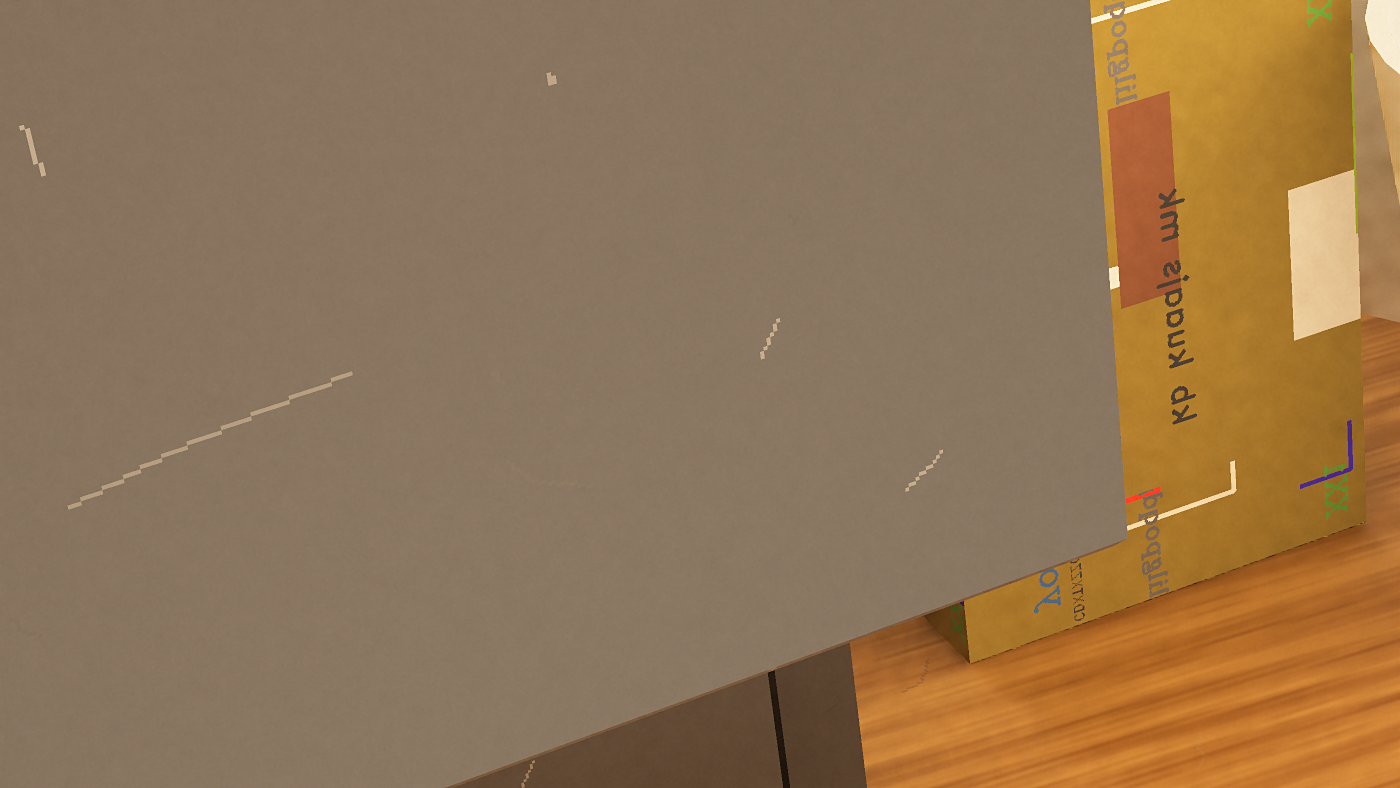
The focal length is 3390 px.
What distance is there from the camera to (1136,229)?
0.487 meters

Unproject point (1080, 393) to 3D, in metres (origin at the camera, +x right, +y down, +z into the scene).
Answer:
(0.034, 0.000, 0.308)

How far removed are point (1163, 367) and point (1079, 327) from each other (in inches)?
7.80

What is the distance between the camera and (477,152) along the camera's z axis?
10.68 inches

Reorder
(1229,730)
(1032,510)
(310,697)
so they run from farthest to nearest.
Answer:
1. (1229,730)
2. (1032,510)
3. (310,697)

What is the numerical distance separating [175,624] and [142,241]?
0.034m

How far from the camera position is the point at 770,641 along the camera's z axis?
304 millimetres

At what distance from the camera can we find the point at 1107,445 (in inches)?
12.26

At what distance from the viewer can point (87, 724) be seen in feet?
0.911

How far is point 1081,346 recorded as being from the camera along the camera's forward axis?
12.02 inches

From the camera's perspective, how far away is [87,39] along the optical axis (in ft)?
0.832

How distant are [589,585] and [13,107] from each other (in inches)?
2.72

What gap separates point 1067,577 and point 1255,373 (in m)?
0.041

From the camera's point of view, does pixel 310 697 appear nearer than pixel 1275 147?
Yes

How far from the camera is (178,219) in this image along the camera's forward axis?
0.263 meters

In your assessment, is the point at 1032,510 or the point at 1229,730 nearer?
the point at 1032,510

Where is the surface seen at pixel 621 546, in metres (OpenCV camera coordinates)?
(-0.007, 0.013, 0.293)

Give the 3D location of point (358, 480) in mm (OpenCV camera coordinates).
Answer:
(-28, 7, 279)

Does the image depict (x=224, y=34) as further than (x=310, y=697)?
No

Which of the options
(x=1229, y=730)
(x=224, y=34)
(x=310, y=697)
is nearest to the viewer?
(x=224, y=34)

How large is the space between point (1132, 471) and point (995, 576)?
0.646 feet

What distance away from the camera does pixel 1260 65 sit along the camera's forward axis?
48.4 cm
